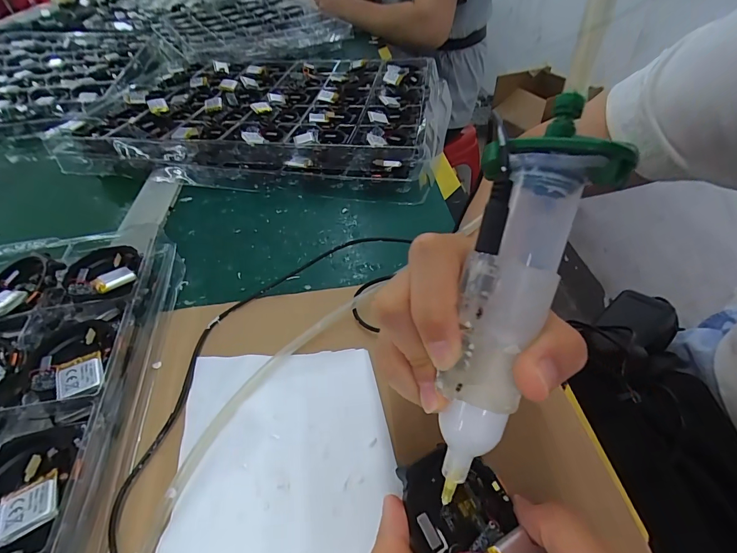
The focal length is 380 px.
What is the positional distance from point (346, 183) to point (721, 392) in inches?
14.87

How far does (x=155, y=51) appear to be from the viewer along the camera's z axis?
80.1cm

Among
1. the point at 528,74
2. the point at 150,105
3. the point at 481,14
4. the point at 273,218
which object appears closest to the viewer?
the point at 273,218

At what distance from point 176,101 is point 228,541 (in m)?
0.52

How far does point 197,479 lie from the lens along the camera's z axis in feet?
0.65

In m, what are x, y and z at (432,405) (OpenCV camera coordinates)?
(0.025, 0.050, 0.148)

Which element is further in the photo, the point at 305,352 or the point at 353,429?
the point at 305,352

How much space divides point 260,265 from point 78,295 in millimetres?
126

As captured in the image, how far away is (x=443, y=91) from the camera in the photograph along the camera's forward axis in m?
0.53

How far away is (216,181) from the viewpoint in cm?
41.5

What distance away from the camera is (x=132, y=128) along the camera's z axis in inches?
17.09

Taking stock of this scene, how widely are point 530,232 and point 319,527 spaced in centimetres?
16.5

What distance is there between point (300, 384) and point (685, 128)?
0.27m

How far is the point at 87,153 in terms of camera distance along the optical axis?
438 mm

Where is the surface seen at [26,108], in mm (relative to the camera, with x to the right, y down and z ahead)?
(-484, -238, 539)

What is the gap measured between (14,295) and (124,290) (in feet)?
0.22

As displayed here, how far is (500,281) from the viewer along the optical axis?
0.441ft

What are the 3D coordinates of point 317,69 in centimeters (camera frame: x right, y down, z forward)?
(-7.5, -30.8, 56.7)

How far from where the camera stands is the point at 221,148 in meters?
0.41

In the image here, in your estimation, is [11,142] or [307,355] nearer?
[307,355]

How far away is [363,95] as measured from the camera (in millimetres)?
496

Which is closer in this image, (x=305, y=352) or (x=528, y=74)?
(x=305, y=352)

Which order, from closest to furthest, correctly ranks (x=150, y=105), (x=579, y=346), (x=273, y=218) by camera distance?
1. (x=579, y=346)
2. (x=273, y=218)
3. (x=150, y=105)
